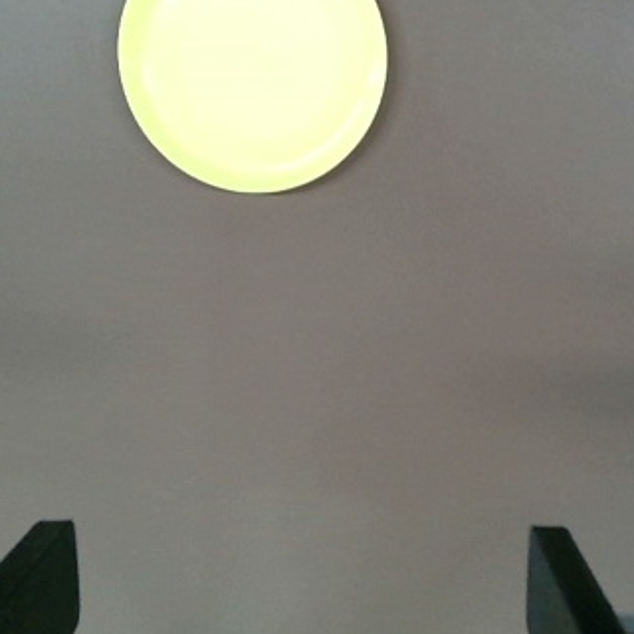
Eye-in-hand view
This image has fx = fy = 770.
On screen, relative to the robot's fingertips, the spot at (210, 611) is lower.
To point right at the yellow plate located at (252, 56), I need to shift 6.2 centimeters left and 16.3 centimeters up.
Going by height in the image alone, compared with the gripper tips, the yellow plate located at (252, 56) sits higher.
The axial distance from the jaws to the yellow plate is 39.8 centimeters.
